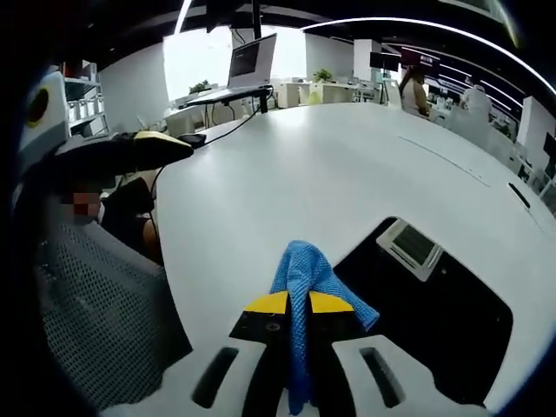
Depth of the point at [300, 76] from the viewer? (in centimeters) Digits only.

405.1

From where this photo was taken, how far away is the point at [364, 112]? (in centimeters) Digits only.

64.6

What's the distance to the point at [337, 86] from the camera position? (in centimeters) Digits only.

319.1

